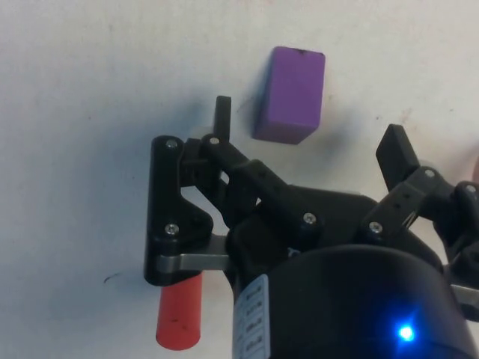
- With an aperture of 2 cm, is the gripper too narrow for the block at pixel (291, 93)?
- Yes
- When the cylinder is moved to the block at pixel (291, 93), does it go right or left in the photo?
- Right
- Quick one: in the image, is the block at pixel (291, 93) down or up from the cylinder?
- Up
